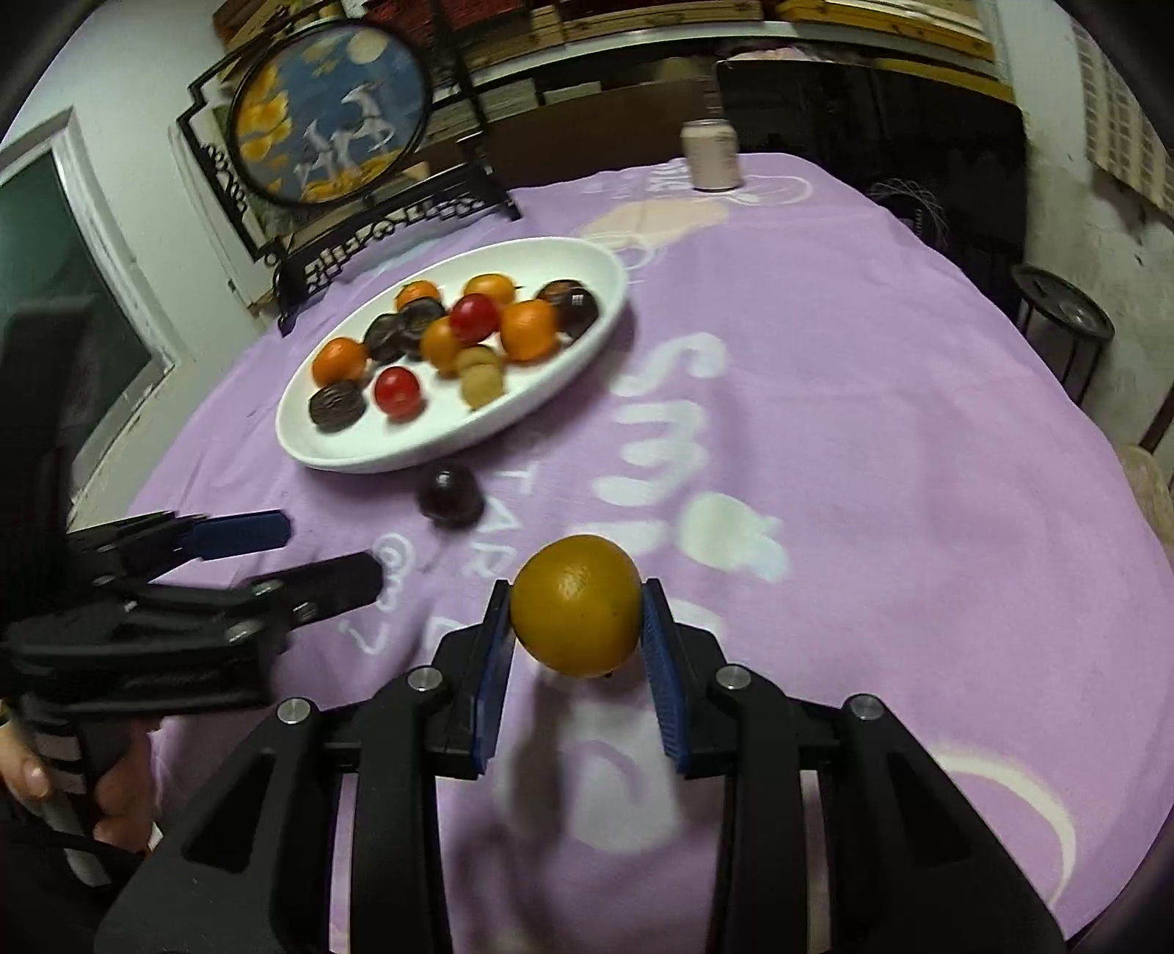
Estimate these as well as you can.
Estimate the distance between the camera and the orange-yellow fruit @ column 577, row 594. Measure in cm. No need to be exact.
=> I'd estimate 10 centimeters.
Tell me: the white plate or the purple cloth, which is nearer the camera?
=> The purple cloth is closer to the camera.
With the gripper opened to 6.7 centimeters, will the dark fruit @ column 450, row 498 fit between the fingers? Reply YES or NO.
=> YES
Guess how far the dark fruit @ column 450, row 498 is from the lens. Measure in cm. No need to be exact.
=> Depth: 19 centimeters.
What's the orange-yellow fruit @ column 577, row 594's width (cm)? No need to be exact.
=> 3 centimeters
